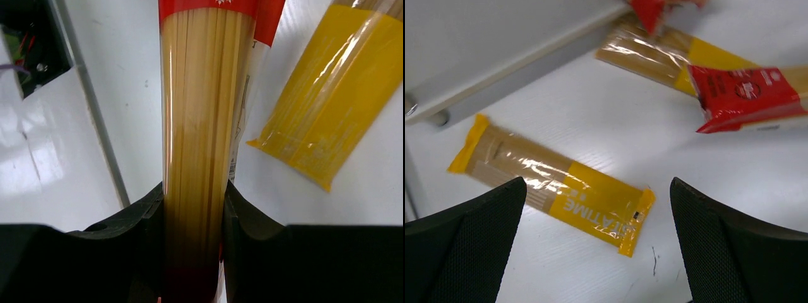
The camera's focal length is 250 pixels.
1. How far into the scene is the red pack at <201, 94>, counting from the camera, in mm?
99 millimetres
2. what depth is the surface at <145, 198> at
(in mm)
105 millimetres
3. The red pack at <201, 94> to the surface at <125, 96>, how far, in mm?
246 millimetres
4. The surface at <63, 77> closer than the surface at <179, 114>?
No
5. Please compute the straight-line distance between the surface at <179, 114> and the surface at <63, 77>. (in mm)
323 millimetres
